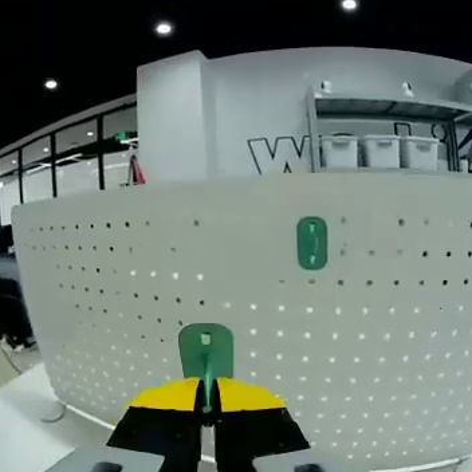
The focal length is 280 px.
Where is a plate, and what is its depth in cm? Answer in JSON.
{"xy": [311, 243], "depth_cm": 22.3}
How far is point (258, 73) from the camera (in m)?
2.36
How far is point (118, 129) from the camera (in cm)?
344.3
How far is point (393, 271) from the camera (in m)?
0.20
